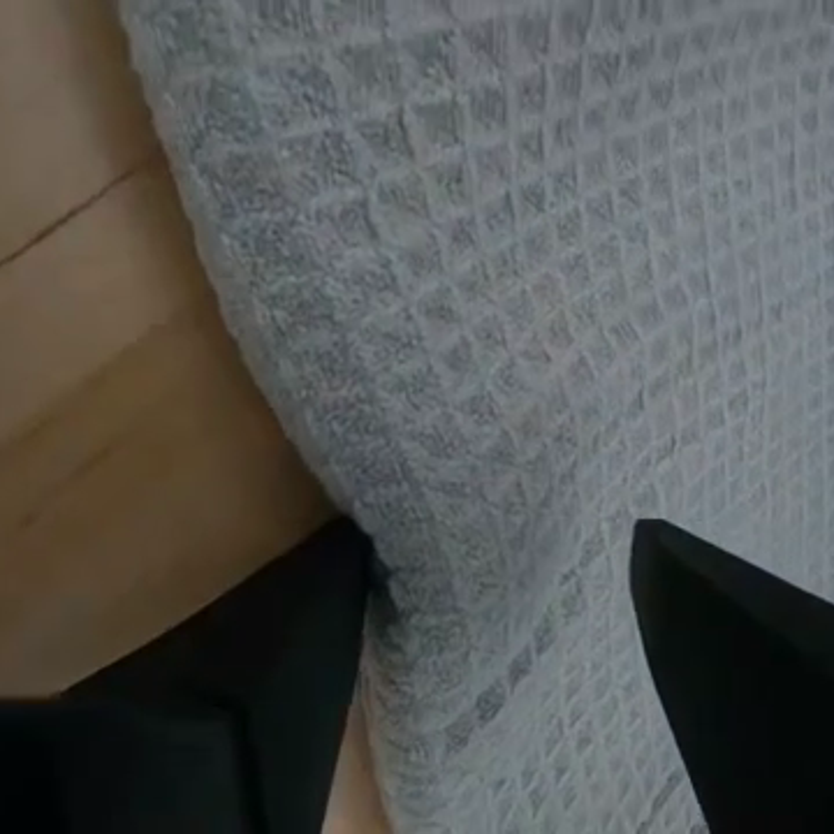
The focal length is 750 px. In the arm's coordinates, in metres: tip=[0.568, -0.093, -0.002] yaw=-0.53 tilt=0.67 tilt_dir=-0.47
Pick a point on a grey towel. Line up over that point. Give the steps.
Grey towel: at (598, 242)
Where the gripper would land: (502, 553)
Gap right in the image ≈ 0.024 m
Gap up in the image ≈ 0.043 m
Image right, in the arm's axes = (cos(yaw), sin(yaw)) = (cos(-0.53), sin(-0.53)) = (0.863, -0.506)
Image up, in the arm's axes = (-sin(yaw), cos(yaw)) = (0.506, 0.863)
Move = gap right × image right + gap up × image up = 0.024 × (0.863, -0.506) + 0.043 × (0.506, 0.863) = (0.042, 0.025) m
Goal = tip + move = (0.568, -0.093) + (0.042, 0.025) = (0.610, -0.068) m
Length of the move = √(0.042² + 0.025²) = 0.049 m
Lined up before moving (within 0.02 m)? 0.049 ≥ 0.02, so no
